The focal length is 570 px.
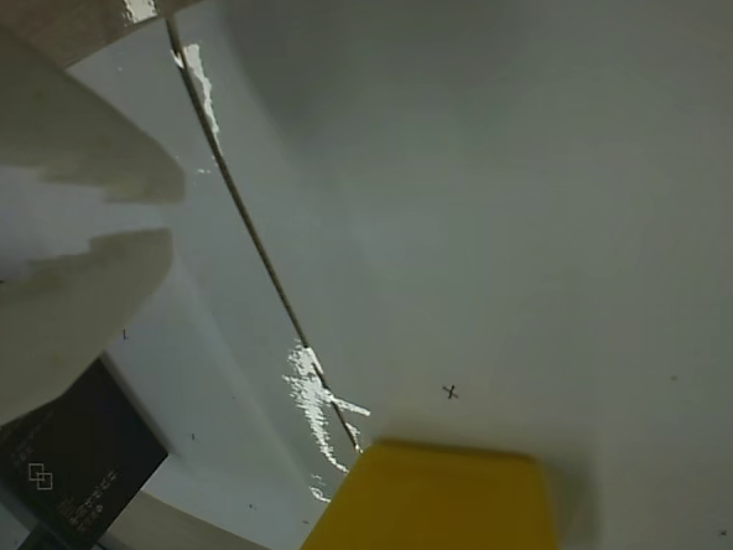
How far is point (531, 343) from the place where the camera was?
166 millimetres

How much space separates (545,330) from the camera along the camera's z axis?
161 mm

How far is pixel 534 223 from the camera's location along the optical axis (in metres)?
0.143

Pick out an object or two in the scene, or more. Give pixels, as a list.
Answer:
- block [437,508]

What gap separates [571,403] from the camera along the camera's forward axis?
17.3 centimetres
